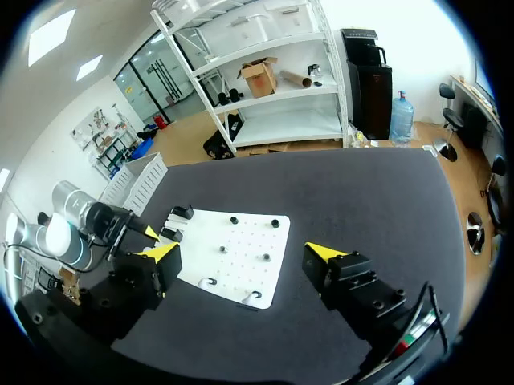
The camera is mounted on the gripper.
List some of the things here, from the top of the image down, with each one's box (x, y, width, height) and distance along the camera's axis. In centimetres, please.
cardboard box: [237, 57, 40, 41], 105.6 cm
brown cardboard tube: [279, 71, 33, 16], 101.9 cm
white metal shelf: [214, 75, 123, 39], 112.5 cm
white metal shelf: [233, 111, 110, 37], 152.7 cm
white plastic basket: [100, 152, 68, 64], 44.8 cm
white pegboard: [165, 209, 125, 100], 26.9 cm
white hook: [198, 278, 19, 12], 22.5 cm
white hook: [242, 290, 20, 17], 21.4 cm

